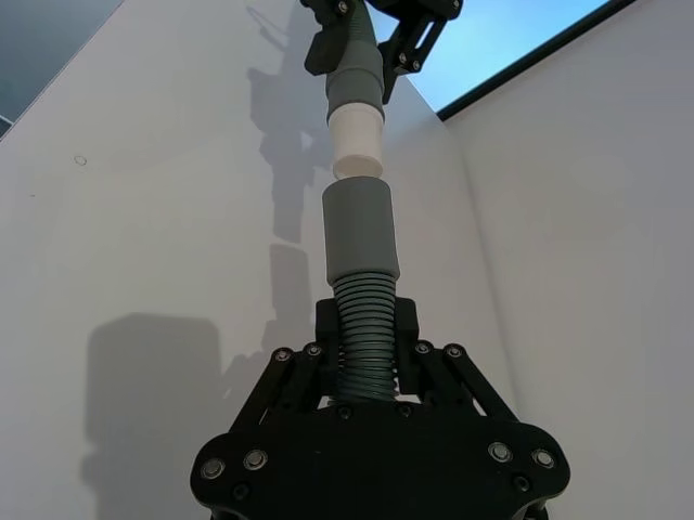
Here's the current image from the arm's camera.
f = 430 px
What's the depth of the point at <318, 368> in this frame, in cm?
15.2
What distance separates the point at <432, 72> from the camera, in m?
0.907
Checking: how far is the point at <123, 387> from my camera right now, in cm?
17.8
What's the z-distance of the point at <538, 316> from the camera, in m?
0.670
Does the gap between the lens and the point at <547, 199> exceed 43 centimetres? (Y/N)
Y
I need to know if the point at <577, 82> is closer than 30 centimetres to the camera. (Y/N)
N
